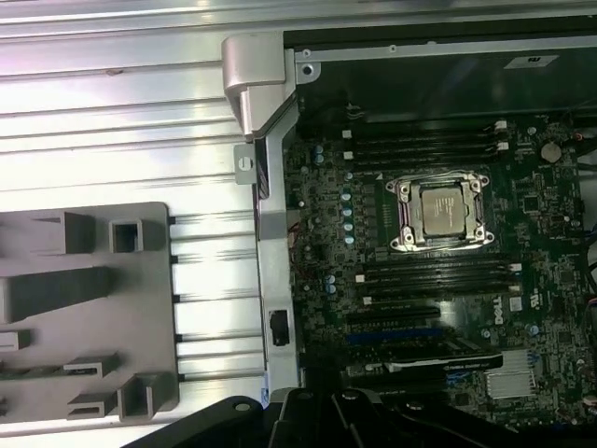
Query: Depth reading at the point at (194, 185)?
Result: 37.6 cm
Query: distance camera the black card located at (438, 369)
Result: 28.7 cm
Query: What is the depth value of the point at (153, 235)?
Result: 35.9 cm
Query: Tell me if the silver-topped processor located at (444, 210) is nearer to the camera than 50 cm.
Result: yes
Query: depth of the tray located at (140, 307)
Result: 36.5 cm
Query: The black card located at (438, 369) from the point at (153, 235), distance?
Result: 28.0 cm
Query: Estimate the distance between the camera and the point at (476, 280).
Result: 35.7 cm
